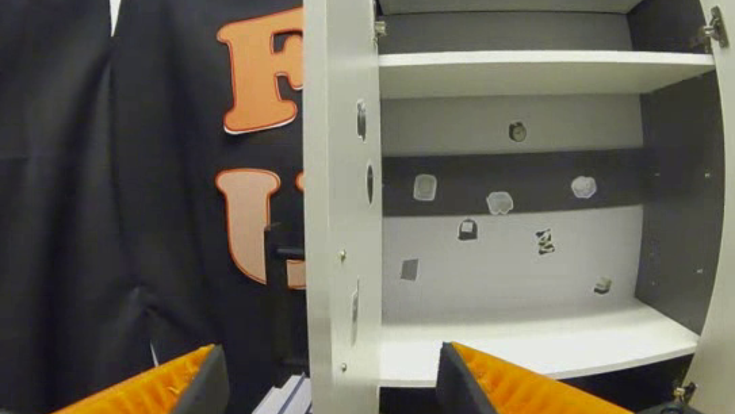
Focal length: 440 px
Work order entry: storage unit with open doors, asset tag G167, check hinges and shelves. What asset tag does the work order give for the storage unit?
G167
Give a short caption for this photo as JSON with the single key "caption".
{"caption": "An open white cabinet with small stickers on its back panel, next to a black cloth with orange letters"}
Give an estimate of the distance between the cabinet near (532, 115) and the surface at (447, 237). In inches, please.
8.9 in
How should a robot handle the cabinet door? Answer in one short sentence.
Swing it slowly about its hinges and avoid forcing it past where it stops.
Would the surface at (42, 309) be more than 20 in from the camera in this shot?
yes
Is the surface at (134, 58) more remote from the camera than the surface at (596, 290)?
yes
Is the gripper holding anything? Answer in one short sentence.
No, its orange fingers are apart with nothing between them.
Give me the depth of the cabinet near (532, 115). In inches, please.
22.1 in
